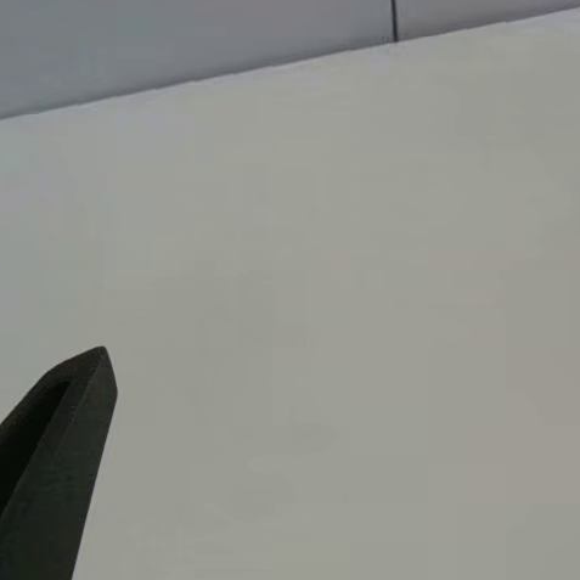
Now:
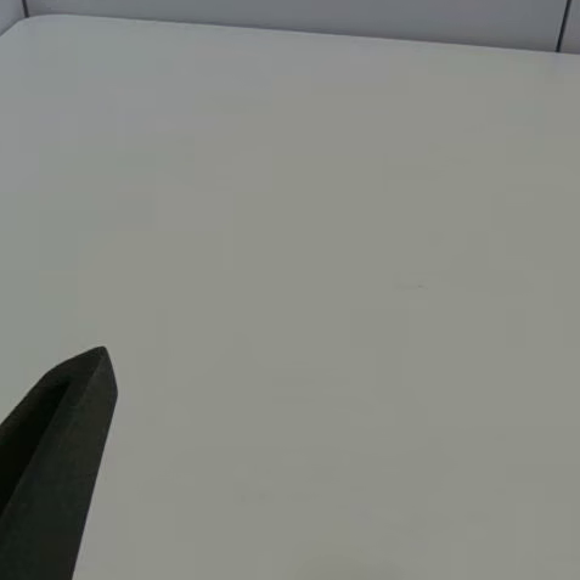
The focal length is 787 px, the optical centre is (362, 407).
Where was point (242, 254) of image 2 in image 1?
[147, 440]
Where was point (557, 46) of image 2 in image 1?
[394, 33]
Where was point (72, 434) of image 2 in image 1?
on the gripper
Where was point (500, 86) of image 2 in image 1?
[346, 112]
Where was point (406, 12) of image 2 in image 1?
[230, 42]
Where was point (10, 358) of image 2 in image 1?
out of view
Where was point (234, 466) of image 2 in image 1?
out of view
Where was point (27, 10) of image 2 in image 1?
out of view
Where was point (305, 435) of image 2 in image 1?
out of view
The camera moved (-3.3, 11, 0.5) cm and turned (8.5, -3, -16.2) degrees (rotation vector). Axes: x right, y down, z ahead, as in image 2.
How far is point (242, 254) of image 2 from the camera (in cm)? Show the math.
Same point in image 1: (147, 440)
Lens distortion: small
Without the rotation = (147, 440) rotated by (-8.5, 3, 16.2) degrees = (171, 500)
Disparity in y = 500 − 254 = 246 px
Pixels from centre = 500 − 407 = 93 px
Depth = (focal length × move down − pixels from centre × move ahead) ÷ disparity = (787 × 11 − 93 × 0.5) ÷ 246 = (8657 − 46.5) ÷ 246 = 8610.5 ÷ 246 = 35.0 cm
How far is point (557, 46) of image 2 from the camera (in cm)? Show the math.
Same point in image 1: (394, 33)
Lens distortion: small
Without the rotation = (394, 33) rotated by (-8.5, 3, 16.2) degrees = (514, 192)
Disparity in y = 192 − 46 = 146 px
Pixels from centre = 192 − 407 = -215 px
Depth = (focal length × move down − pixels from centre × move ahead) ÷ disparity = (787 × 11 − (-215) × 0.5) ÷ 146 = (8657 − (-107.5)) ÷ 146 = 8764.5 ÷ 146 = 60.0 cm
